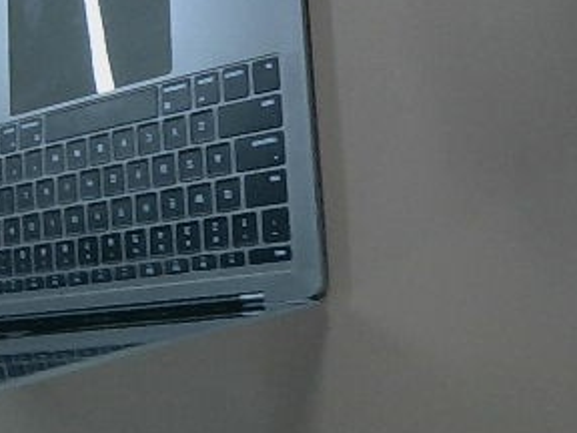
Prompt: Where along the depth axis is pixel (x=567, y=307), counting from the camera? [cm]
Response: around 36.6 cm

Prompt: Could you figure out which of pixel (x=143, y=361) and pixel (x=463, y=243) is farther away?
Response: pixel (x=143, y=361)

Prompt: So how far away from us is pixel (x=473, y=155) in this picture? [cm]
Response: around 39.5 cm

